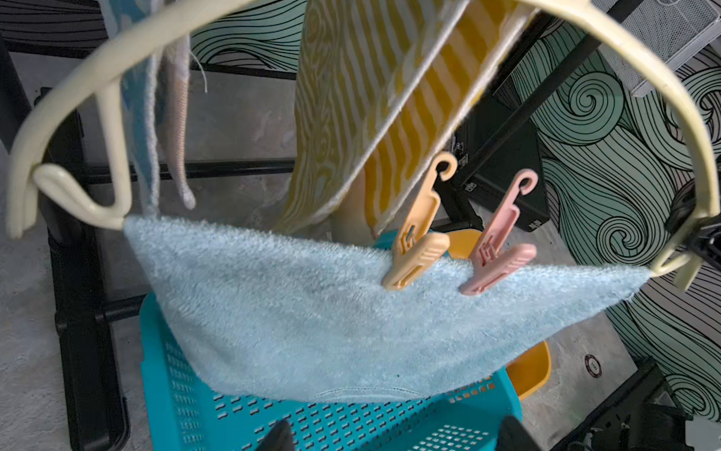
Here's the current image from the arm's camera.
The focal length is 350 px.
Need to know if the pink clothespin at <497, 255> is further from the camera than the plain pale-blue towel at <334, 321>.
No
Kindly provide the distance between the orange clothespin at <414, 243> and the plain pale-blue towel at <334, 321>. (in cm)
8.0
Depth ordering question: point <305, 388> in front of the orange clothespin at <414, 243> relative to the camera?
No
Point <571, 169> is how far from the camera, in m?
0.801
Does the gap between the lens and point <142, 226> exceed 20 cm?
No
